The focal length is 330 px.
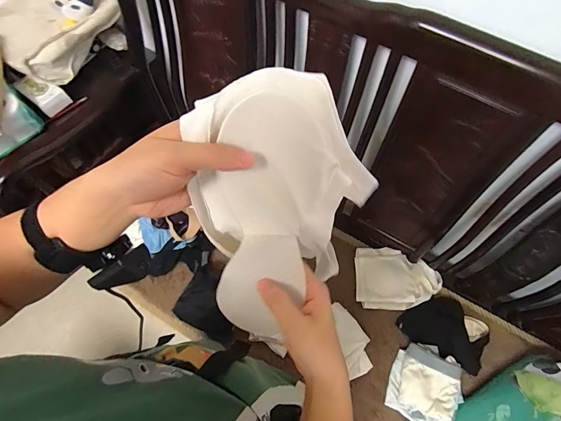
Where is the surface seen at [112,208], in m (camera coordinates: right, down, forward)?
(-0.132, -0.002, 0.279)

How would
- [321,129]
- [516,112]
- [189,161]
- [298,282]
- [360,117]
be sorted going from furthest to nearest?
[360,117] → [516,112] → [298,282] → [321,129] → [189,161]

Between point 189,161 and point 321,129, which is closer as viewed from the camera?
point 189,161

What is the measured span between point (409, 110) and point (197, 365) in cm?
58.0

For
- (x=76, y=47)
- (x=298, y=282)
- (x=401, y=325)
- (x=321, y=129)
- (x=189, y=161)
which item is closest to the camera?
(x=189, y=161)

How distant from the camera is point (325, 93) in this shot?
26.1cm

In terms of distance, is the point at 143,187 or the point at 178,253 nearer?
the point at 143,187

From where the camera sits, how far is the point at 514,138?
1.843ft

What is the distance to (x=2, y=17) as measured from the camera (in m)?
1.082

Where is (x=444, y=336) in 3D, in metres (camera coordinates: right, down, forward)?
(0.454, 0.346, 0.889)

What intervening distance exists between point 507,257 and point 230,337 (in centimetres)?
74.0

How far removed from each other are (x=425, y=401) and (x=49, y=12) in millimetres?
1524

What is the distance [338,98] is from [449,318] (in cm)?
67.5

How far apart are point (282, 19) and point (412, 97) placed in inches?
11.88

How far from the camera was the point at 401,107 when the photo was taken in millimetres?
655

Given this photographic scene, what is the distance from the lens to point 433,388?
0.826m

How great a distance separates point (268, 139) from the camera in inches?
10.64

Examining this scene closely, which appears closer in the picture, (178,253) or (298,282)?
(298,282)

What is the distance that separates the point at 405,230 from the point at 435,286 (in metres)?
0.208

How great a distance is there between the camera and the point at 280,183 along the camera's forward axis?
0.945 feet

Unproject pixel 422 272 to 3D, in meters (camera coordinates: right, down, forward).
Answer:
(0.434, 0.187, 0.986)

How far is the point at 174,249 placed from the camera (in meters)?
1.034

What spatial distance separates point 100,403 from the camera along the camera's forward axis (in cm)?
28.5
